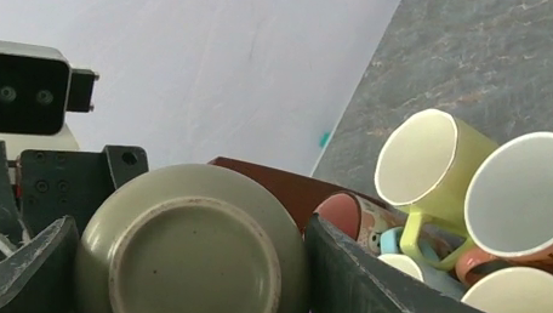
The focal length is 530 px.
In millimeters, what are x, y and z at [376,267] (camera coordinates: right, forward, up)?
(19, 107, -22)

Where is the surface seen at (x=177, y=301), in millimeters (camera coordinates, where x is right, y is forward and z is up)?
(-23, 119, -34)

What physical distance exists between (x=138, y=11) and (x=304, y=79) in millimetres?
277

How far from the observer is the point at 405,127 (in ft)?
1.48

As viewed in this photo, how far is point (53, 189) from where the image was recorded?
229 mm

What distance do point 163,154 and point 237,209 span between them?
2.228ft

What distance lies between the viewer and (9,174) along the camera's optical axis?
0.683 feet

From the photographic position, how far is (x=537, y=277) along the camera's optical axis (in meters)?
0.31

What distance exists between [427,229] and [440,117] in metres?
0.09

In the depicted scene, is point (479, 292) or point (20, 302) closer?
point (20, 302)

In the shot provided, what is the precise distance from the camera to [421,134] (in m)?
0.43

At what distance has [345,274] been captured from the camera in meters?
0.11

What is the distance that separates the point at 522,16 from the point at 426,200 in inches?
11.01

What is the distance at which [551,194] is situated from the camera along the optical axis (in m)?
0.34

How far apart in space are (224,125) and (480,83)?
373 mm

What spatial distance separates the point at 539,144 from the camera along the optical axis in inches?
13.76

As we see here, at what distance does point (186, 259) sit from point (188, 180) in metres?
0.02

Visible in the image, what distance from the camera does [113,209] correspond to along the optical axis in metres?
0.13

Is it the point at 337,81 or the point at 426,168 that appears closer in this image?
the point at 426,168

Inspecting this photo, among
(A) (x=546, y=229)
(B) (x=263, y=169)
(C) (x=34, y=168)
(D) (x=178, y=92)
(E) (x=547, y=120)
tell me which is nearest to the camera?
(C) (x=34, y=168)

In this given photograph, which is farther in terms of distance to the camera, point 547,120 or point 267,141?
point 267,141

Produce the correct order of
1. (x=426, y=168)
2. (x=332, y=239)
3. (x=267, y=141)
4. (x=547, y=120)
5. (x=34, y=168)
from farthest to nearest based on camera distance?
1. (x=267, y=141)
2. (x=547, y=120)
3. (x=426, y=168)
4. (x=34, y=168)
5. (x=332, y=239)

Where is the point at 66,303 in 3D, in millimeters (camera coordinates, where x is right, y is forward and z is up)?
(-49, 117, -35)
